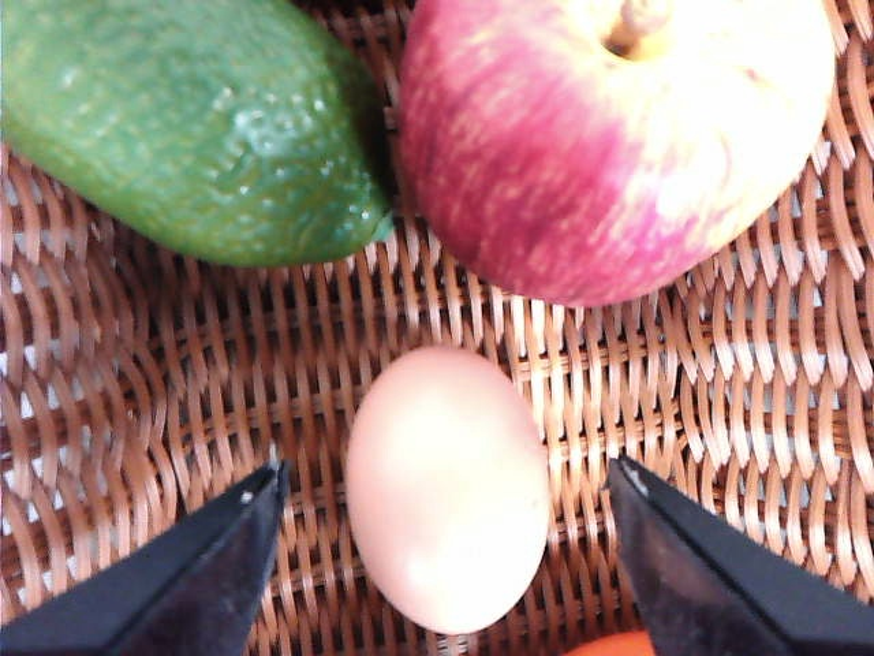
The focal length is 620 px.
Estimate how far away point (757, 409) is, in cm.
14.4
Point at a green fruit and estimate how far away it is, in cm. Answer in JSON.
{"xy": [216, 123], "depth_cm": 9.8}
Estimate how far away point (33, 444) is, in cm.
11.9
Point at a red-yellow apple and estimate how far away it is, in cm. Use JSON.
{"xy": [593, 144], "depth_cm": 8.3}
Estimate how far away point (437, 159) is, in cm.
9.7
